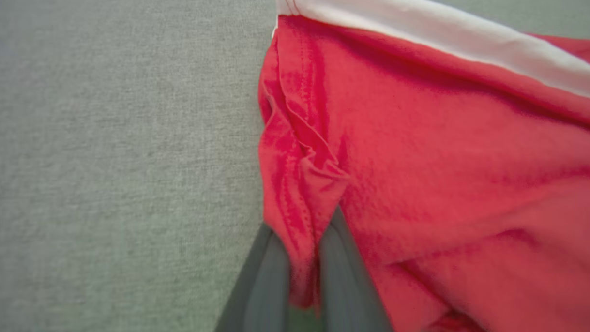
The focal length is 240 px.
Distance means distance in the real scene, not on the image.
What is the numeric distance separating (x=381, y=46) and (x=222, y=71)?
90 millimetres

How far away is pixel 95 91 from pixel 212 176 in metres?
0.080

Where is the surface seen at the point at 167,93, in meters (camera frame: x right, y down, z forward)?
(-0.064, -0.036, 0.116)

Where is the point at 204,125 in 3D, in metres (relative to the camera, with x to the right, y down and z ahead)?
(-0.042, -0.019, 0.109)

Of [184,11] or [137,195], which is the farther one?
[184,11]

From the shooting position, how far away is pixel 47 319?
0.073m

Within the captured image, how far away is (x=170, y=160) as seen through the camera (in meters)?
0.100

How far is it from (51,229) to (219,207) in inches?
2.47

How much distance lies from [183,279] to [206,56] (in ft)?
0.369

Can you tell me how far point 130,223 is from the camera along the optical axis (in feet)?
0.287

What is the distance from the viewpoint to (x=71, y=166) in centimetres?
9.6

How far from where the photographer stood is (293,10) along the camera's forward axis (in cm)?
14.2

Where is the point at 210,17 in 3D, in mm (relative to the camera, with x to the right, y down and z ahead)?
(-55, -96, 149)

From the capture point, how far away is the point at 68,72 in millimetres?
121

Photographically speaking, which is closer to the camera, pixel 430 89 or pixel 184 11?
pixel 430 89

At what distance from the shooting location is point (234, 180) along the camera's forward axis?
3.84 inches

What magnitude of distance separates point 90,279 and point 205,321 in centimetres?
4.3

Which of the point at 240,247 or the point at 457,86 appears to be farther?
the point at 457,86

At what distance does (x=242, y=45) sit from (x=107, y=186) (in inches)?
3.96

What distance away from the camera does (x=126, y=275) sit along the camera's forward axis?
8.0 centimetres

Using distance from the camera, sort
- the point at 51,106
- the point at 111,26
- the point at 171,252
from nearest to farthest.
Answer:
1. the point at 171,252
2. the point at 51,106
3. the point at 111,26

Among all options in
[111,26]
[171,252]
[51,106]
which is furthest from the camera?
[111,26]

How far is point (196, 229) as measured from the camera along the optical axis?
88mm
